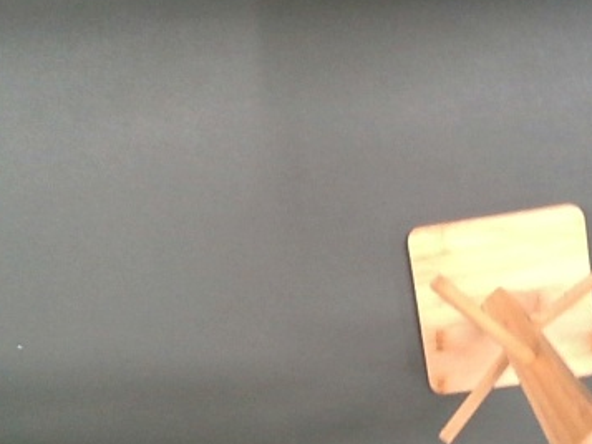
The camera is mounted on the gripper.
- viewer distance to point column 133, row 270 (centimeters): 65.0
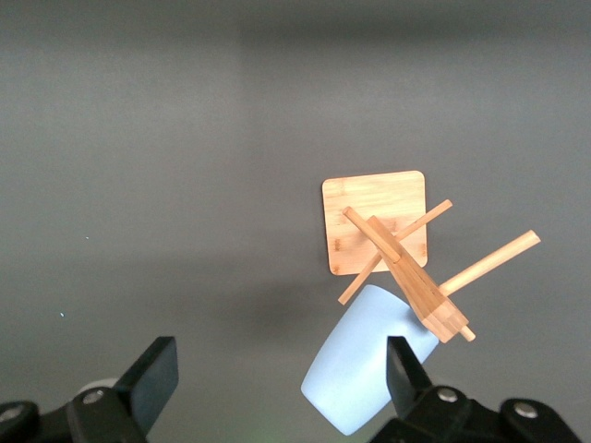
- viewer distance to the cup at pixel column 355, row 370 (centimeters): 27.6
